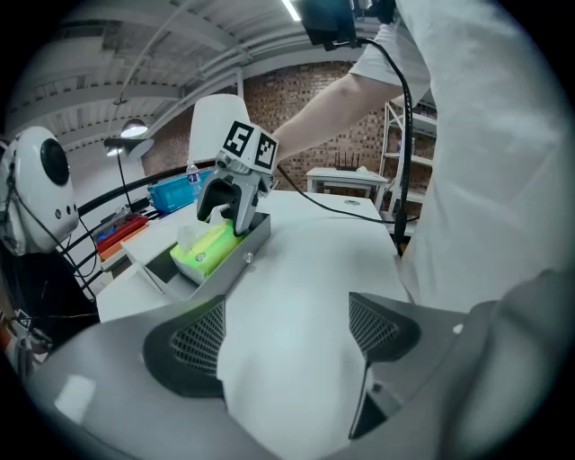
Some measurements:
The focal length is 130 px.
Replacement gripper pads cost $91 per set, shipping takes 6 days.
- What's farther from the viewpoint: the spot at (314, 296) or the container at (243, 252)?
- The container at (243, 252).
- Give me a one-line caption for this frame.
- A hand-held gripper reaches into a grey box on a white table in a workshop with a brick wall.
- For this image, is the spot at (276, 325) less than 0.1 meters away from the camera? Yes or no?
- No.
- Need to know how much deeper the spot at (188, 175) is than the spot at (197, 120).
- 0.314 meters.
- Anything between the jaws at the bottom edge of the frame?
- No, they're open and empty
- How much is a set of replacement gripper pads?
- A set of replacement gripper pads costs $91.
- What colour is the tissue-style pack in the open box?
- Yellow-green
